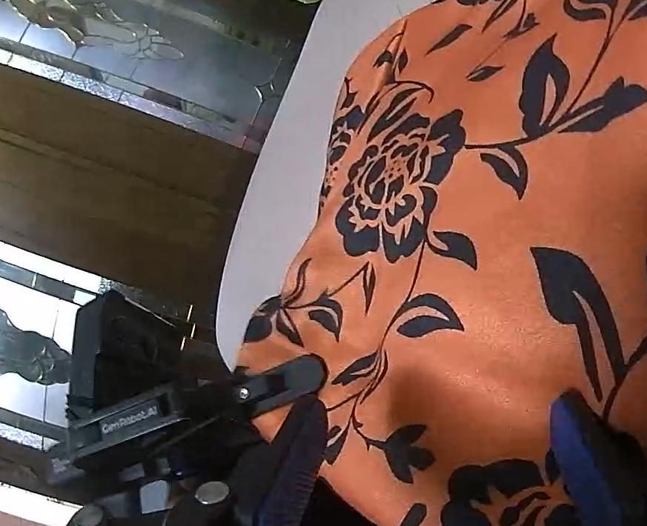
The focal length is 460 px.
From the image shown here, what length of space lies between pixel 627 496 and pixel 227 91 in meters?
1.176

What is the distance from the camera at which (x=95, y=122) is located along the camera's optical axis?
0.983 metres

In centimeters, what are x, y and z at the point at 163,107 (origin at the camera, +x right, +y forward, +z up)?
(-41.5, 103.9, 37.8)

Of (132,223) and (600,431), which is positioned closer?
(600,431)

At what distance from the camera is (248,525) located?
72 millimetres

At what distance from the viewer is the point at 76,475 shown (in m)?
0.161

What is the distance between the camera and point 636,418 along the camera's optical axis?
0.081 m

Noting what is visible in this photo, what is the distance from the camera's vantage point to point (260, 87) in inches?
44.02

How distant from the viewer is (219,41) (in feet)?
3.417

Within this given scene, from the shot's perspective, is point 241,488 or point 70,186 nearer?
point 241,488

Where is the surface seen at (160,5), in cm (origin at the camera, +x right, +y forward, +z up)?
(-44.6, 95.8, 62.7)

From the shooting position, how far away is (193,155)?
109.9cm

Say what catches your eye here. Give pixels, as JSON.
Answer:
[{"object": "orange floral garment", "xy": [545, 216]}]

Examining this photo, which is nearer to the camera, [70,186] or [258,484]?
[258,484]

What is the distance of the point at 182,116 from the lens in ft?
3.494

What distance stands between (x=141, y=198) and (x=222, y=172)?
219 mm

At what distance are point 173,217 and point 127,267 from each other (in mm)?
174

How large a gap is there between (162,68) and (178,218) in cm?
37.9
